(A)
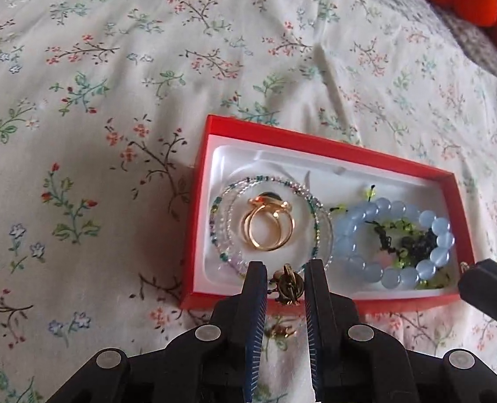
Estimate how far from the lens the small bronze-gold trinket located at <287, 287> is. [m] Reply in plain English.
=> Roughly 0.125 m.
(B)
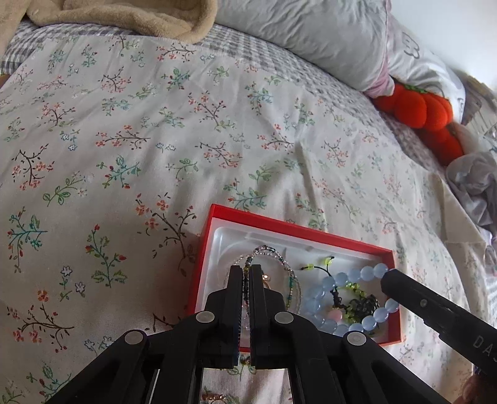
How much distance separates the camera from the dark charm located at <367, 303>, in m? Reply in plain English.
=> 0.162 m from the camera.
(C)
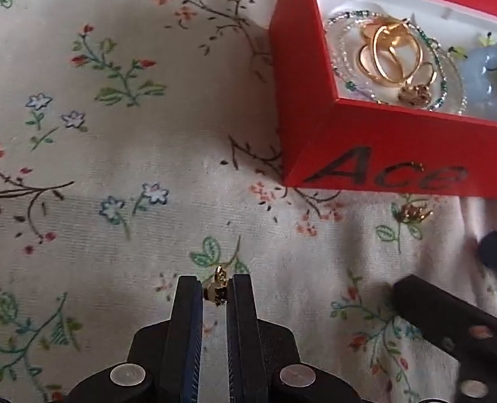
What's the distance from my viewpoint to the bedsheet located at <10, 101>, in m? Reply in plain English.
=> Somewhere near 0.153 m.
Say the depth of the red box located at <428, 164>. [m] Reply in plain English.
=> Around 0.167 m.
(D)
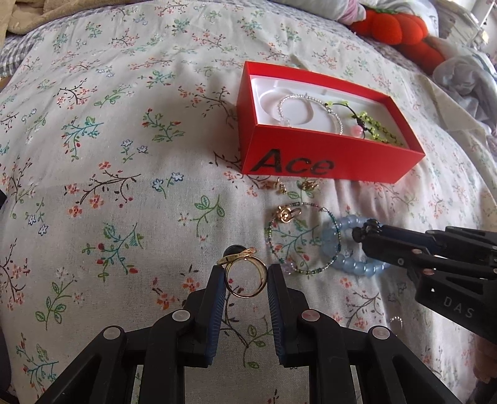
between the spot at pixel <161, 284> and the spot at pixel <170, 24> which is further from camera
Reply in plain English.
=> the spot at pixel <170, 24>
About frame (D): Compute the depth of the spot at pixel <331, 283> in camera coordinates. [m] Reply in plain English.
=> About 0.158 m from the camera.
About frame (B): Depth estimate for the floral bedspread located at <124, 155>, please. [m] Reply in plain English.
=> Its depth is about 0.202 m.
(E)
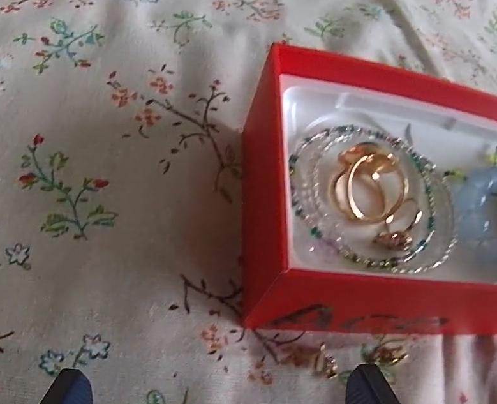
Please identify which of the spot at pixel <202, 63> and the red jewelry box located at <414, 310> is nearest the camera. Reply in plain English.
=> The red jewelry box located at <414, 310>, I think.
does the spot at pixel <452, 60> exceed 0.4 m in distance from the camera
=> No
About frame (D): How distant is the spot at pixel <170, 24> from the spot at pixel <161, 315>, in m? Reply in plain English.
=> Estimated: 0.442 m.
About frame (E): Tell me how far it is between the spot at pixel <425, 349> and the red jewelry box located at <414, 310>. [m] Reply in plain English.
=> roughly 0.041 m
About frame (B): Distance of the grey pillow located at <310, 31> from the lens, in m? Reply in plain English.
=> It's roughly 0.450 m from the lens.
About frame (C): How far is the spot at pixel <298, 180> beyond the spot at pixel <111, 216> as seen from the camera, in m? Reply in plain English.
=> Just about 0.030 m.
